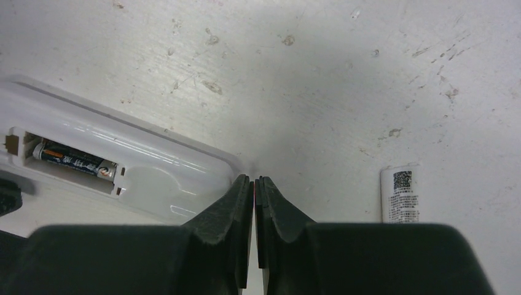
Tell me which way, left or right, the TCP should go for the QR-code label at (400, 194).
Right
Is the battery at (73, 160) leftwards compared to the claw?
Yes
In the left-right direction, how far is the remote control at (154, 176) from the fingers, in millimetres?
51 mm to the left
